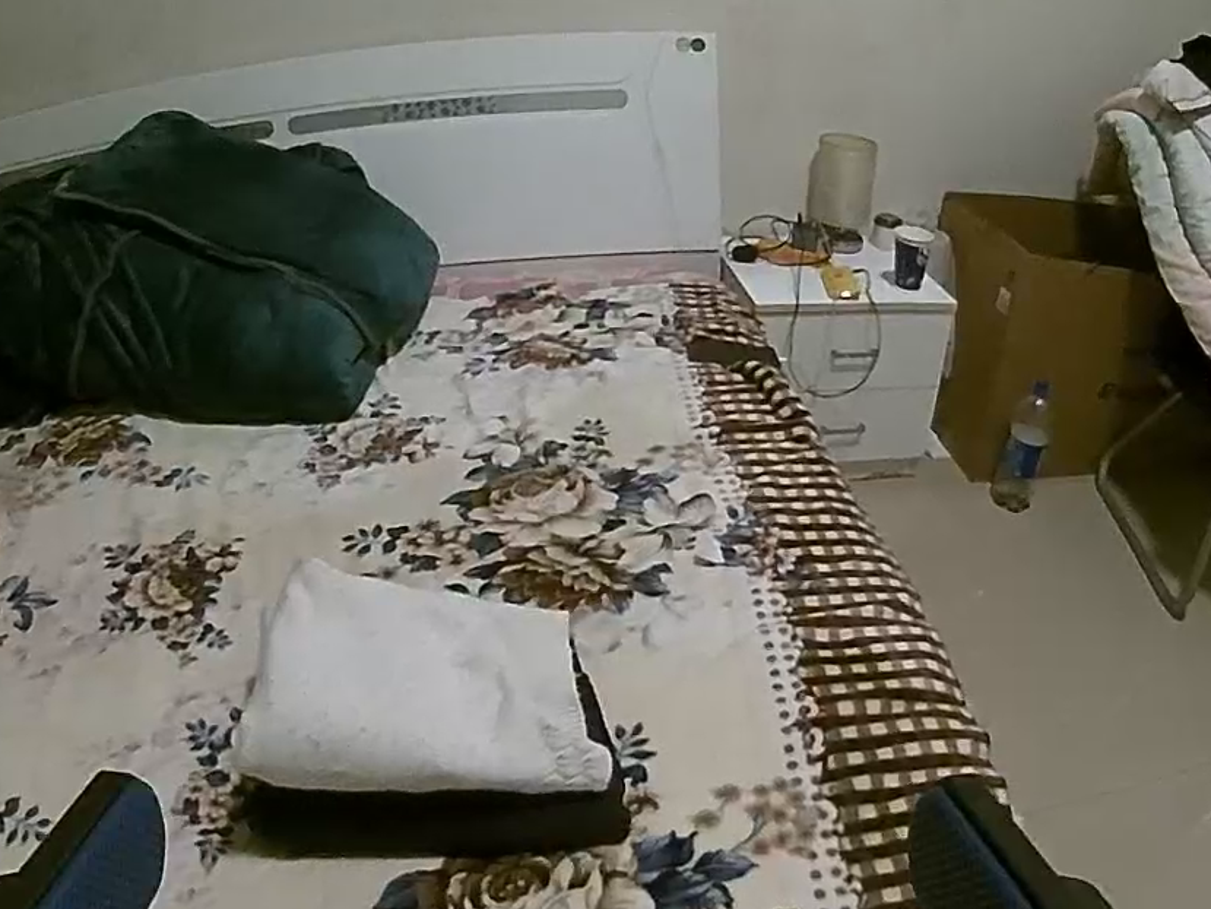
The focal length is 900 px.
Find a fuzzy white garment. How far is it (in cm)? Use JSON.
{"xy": [380, 687], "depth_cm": 69.5}
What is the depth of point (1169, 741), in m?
1.284
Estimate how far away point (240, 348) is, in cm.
124.2
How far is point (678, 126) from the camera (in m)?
1.656
